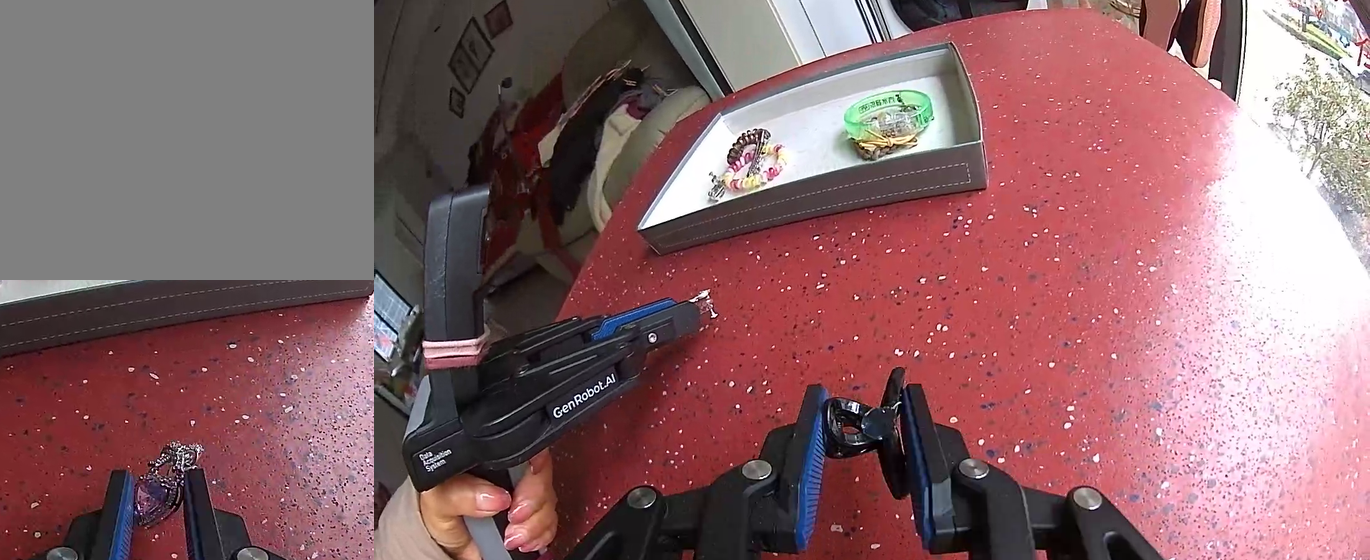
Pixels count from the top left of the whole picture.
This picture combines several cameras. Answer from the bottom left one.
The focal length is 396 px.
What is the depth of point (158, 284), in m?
0.175
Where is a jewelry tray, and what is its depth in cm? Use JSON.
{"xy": [136, 316], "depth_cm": 19.0}
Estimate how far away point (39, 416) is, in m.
0.169
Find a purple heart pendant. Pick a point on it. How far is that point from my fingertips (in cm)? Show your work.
Where the fingertips would meet: at (158, 483), depth: about 13.1 cm
Purple heart pendant: at (153, 498), depth: about 12.8 cm
Ahead = object depth - fingertip depth = 12.8 - 13.1 = -0.3 cm
Right of the fingertips: about -0.2 cm
Down from the fingertips: about 0.5 cm
Total distance = sqrt(ahead^2 + right^2 + down^2) = sqrt((-0.3)^2 + (-0.2)^2 + 0.5^2) = 0.6 cm
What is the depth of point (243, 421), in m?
0.174
